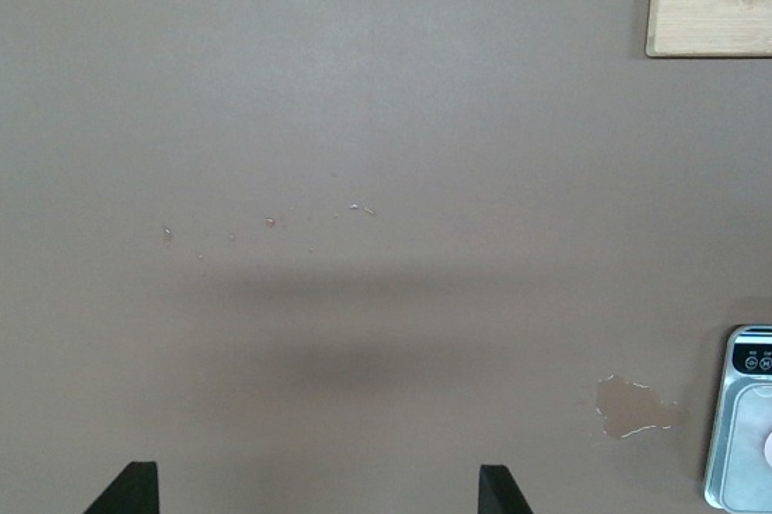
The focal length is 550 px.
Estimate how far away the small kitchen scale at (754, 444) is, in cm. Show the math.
Real size ≈ 19.8 cm
Opposite edges: (752, 326), (752, 513)
Size in pixels = 513 - 326 = 187 px
Depth = focal length * real size / size in pixels = 550 * 19.8 / 187 = 58.2 cm
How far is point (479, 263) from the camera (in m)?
0.541
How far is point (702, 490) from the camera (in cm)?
59.4
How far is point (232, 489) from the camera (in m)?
0.602
